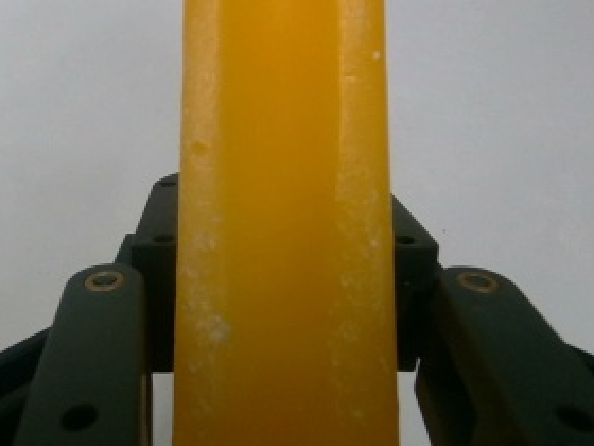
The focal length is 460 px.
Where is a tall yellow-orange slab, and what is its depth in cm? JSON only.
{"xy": [287, 406], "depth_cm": 7.0}
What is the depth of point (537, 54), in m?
0.23
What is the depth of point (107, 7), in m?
0.22
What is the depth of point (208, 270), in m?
0.07
